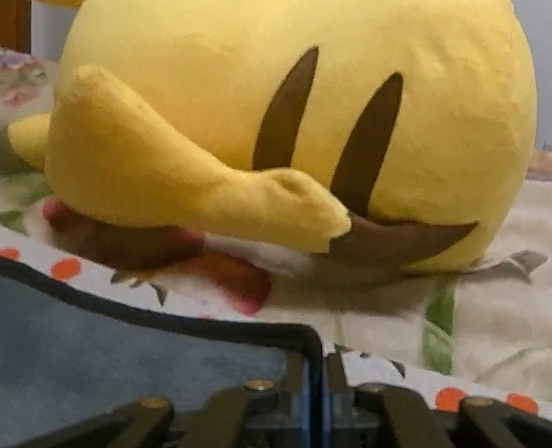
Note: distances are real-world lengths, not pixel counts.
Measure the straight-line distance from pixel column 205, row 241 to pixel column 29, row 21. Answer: 171.2cm.
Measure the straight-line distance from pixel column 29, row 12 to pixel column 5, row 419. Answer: 186.0cm.
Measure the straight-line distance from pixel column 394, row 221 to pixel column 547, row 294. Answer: 16.3cm.
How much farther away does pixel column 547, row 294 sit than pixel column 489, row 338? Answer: 4.6cm.
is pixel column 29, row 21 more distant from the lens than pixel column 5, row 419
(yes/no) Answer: Yes.
